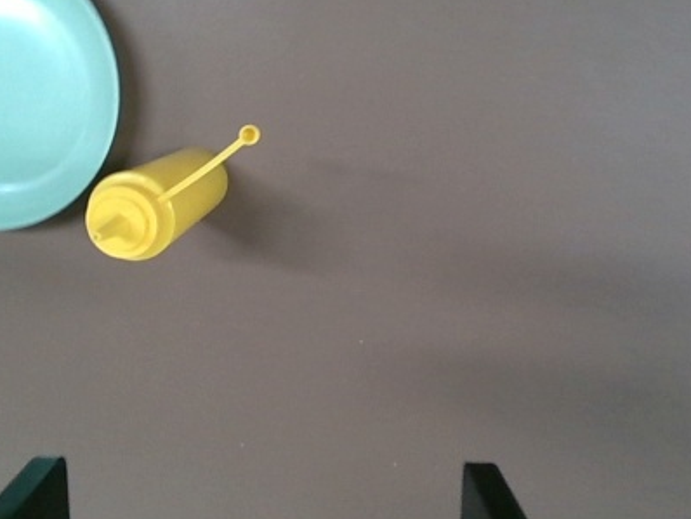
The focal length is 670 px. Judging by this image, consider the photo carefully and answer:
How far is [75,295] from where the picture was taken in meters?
0.51

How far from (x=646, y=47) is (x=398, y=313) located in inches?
9.81

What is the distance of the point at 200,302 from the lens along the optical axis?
505 millimetres

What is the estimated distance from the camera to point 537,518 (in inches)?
21.48

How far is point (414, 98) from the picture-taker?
1.515 ft

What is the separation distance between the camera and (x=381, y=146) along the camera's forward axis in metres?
0.47

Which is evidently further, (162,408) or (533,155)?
(162,408)

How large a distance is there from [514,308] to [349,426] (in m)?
0.16

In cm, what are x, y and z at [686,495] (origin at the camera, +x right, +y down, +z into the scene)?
(26.4, 18.3, 53.7)

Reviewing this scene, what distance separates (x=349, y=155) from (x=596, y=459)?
30.2 cm

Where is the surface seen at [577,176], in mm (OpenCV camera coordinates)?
(161, -58, 474)

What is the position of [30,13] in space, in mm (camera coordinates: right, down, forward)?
(-217, -170, 445)

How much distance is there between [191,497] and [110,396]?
10.7 centimetres

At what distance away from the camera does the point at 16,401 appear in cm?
53.2

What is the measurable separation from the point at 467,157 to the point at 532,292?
111 mm

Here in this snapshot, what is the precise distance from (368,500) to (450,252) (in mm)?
214

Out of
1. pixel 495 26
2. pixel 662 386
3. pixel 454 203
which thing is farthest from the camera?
pixel 662 386

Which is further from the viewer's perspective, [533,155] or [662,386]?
[662,386]

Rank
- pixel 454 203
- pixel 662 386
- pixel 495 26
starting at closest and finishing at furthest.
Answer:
pixel 495 26
pixel 454 203
pixel 662 386

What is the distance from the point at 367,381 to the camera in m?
0.52

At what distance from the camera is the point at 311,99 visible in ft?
1.52

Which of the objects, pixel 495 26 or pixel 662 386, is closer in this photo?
pixel 495 26

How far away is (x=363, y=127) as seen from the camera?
468 millimetres
